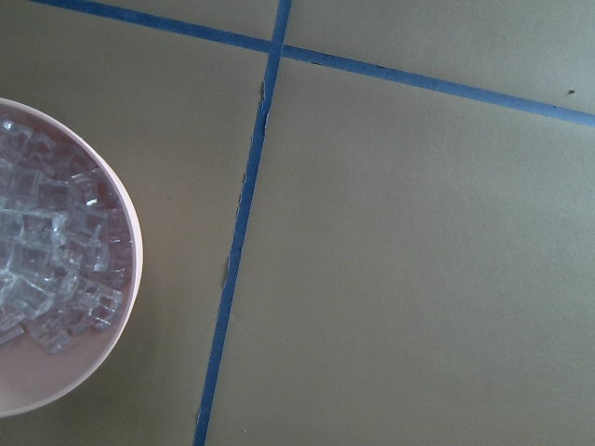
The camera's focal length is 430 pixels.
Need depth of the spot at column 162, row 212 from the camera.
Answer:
36.2 centimetres or so.
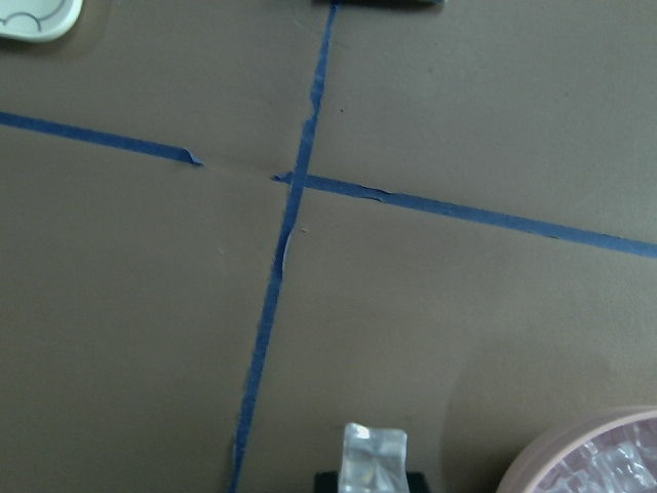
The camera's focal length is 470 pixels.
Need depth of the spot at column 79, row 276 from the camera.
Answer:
35.9 centimetres or so.
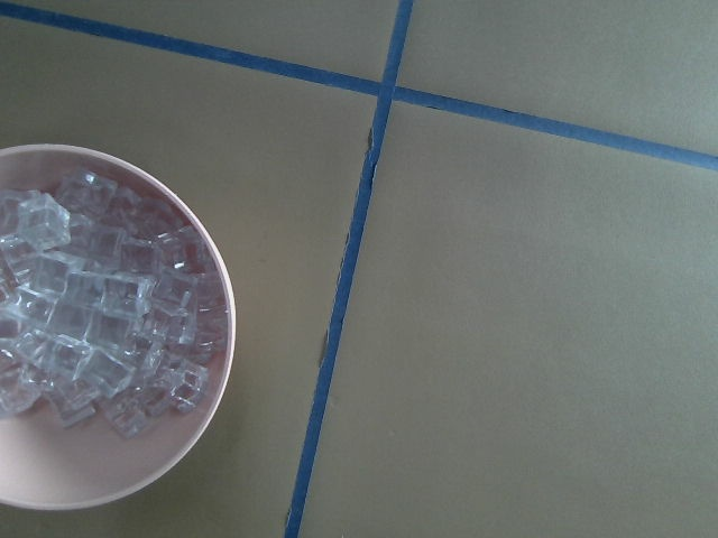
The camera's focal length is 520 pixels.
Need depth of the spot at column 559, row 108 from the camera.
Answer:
37.9 centimetres or so.
